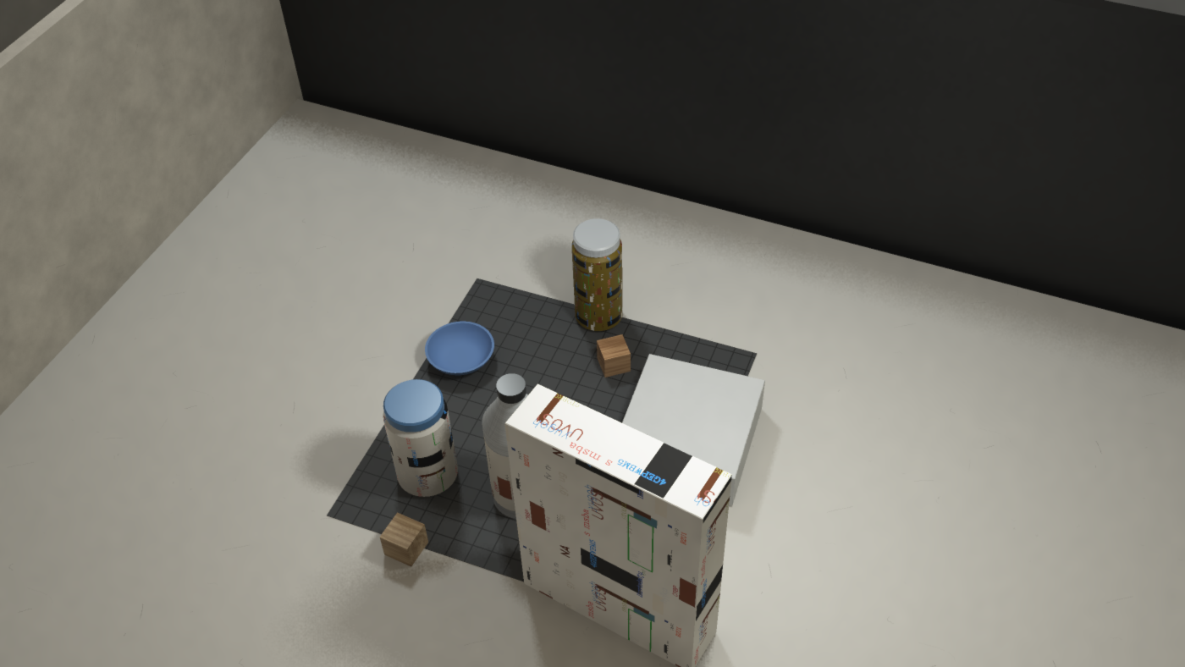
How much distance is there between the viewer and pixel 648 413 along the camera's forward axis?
1.435 metres

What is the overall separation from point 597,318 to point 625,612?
431 mm

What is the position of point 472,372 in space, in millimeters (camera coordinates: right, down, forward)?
(-147, 47, 1532)

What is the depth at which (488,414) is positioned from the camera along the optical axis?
4.319 feet

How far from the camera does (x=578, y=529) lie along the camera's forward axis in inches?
47.24

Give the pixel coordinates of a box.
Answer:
(619, 525)

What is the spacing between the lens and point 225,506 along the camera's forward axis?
142.8 centimetres

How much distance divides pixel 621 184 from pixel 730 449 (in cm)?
53.2

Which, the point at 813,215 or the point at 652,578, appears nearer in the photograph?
the point at 652,578

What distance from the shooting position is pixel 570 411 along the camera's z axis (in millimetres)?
1149

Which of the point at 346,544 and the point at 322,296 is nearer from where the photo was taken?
the point at 346,544

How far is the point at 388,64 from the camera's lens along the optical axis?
182.8cm

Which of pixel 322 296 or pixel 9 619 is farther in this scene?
pixel 322 296

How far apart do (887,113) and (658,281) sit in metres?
0.361

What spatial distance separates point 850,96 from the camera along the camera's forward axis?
1544 millimetres

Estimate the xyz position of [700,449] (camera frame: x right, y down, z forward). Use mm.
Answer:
(121, 130, 1398)

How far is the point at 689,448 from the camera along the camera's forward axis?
140.0 cm

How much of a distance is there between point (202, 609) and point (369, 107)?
861 mm

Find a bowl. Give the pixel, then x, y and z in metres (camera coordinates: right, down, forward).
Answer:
(460, 348), at (-0.167, 0.019, 1.576)
